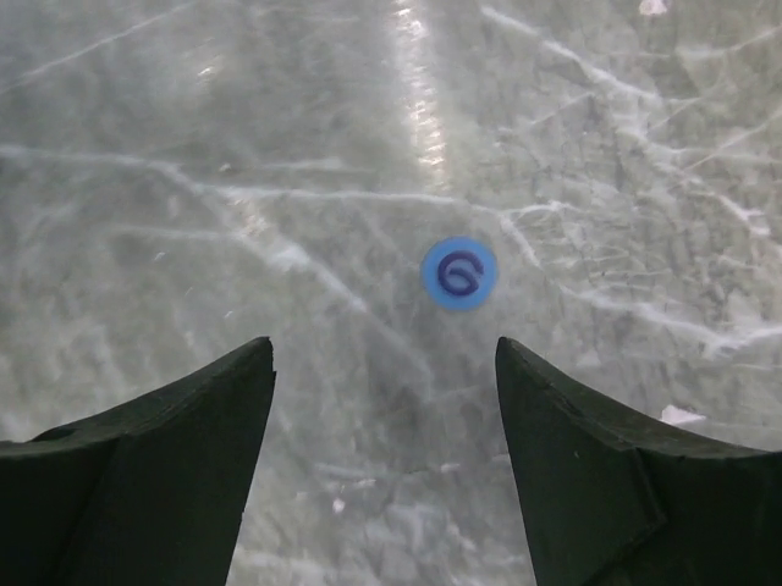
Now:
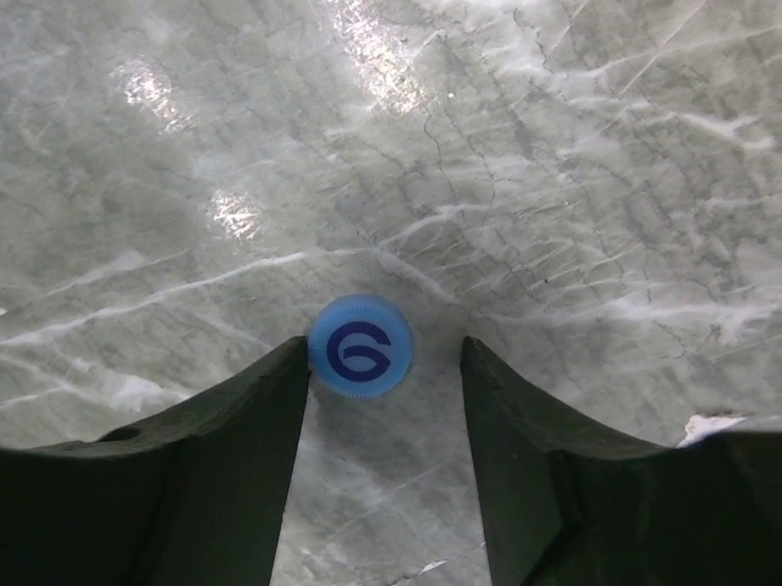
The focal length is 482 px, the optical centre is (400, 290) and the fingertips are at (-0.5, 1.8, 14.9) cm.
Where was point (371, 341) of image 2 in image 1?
[471, 268]
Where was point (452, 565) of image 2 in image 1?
[463, 471]
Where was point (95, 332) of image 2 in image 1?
[284, 204]
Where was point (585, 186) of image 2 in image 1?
[648, 219]
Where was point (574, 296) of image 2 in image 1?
[618, 290]
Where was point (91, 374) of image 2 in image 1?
[265, 232]
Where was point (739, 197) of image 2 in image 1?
[740, 260]
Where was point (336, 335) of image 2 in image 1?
[450, 256]
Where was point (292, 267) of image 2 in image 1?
[441, 206]
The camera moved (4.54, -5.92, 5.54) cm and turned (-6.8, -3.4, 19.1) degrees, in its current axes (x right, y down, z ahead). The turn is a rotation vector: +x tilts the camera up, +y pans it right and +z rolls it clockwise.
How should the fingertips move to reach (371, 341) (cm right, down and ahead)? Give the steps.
Same point in image 1: (471, 268)
Lens distortion: small
Without the rotation = (471, 268) rotated by (6.8, 3.4, -19.1) degrees = (480, 183)
Disparity in y = 183 − 341 = -158 px
Pixels from centre = 183 − 290 = -107 px
Depth = (focal length × move down − pixels from centre × move ahead) ÷ disparity = (482 × (-5.92) − (-107) × 5.54) ÷ (-158) = (-2853.44 − (-592.78)) ÷ (-158) = -2260.66 ÷ (-158) = 14.3 cm
Right of the camera = (x − centre x) × depth ÷ focal length = (371 − 400) × 14.3 ÷ 482 = -0.9 cm
Down from the camera = (y − centre y) × depth ÷ focal length = (341 − 290) × 14.3 ÷ 482 = 1.5 cm
From the fingertips = (right, down, depth) − fingertips = (-0.9, 1.5, 14.3) − (-0.5, 1.8, 14.9) = (-0.4, -0.3, -0.6) cm
Between the fingers? yes
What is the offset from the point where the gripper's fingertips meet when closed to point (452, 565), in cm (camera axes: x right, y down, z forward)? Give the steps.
Same point in image 1: (463, 471)
Lens distortion: small
Without the rotation = (463, 471) rotated by (6.8, 3.4, -19.1) degrees = (535, 377)
Disparity in y = 377 − 565 = -188 px
Pixels from centre = 377 − 290 = 87 px
Depth = (focal length × move down − pixels from centre × move ahead) ÷ disparity = (482 × (-5.92) − 87 × 5.54) ÷ (-188) = (-2853.44 − 481.98) ÷ (-188) = -3335.42 ÷ (-188) = 17.7 cm
Right of the camera = (x − centre x) × depth ÷ focal length = (452 − 400) × 17.7 ÷ 482 = 1.9 cm
Down from the camera = (y − centre y) × depth ÷ focal length = (565 − 290) × 17.7 ÷ 482 = 10.1 cm
From the fingertips = (right, down, depth) − fingertips = (1.9, 10.1, 17.7) − (-0.5, 1.8, 14.9) = (2.4, 8.3, 2.8) cm
Between the fingers? no
